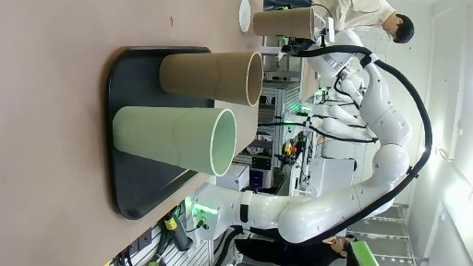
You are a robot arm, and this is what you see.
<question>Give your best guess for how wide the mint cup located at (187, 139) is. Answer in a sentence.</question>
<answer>Edge to edge, the mint cup located at (187, 139) spans 70 mm.</answer>
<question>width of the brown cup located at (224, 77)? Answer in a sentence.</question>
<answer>The real width of the brown cup located at (224, 77) is roughly 68 mm.</answer>
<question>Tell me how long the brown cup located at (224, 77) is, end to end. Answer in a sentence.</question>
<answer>The overall length of the brown cup located at (224, 77) works out to 169 mm.</answer>
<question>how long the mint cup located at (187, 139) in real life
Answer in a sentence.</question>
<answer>Along its longest axis, the mint cup located at (187, 139) measures 168 mm.</answer>
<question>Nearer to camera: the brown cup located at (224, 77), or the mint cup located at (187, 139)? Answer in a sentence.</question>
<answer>In the comparison between the brown cup located at (224, 77) and the mint cup located at (187, 139), the closer to the camera is the mint cup.</answer>
